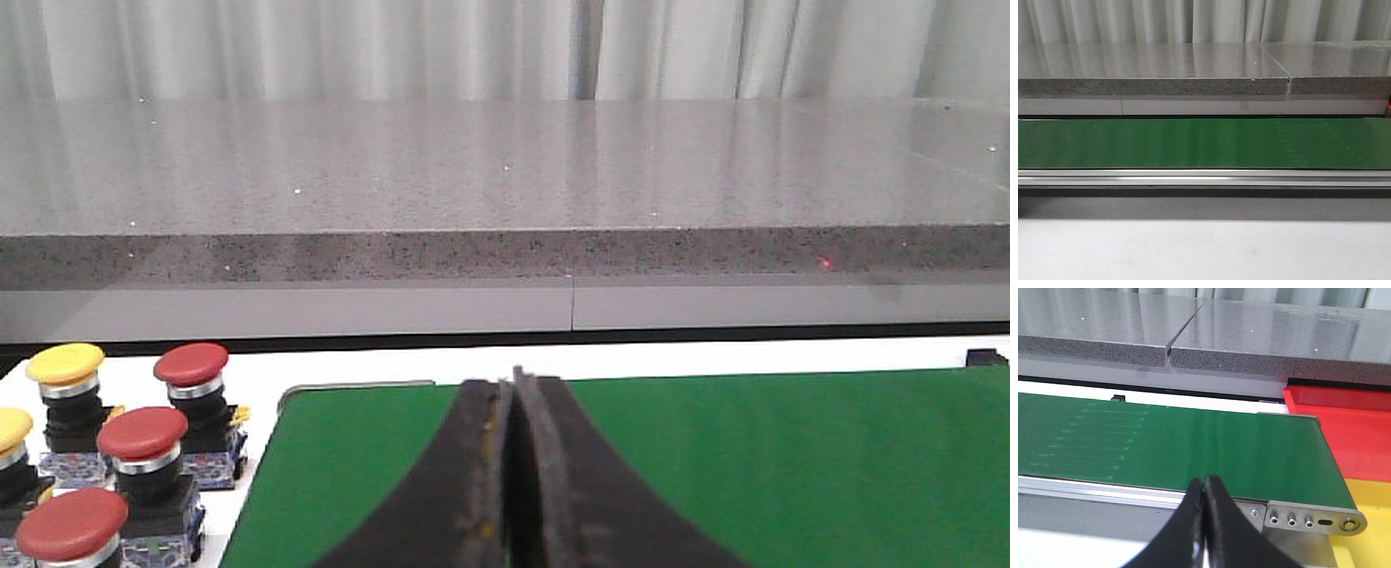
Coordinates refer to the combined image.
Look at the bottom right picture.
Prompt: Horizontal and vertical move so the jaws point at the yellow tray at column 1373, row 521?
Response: 0.181 metres right / 0.140 metres down

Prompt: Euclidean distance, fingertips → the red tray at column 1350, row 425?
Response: around 0.444 metres

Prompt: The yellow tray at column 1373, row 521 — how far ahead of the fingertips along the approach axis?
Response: around 0.158 metres

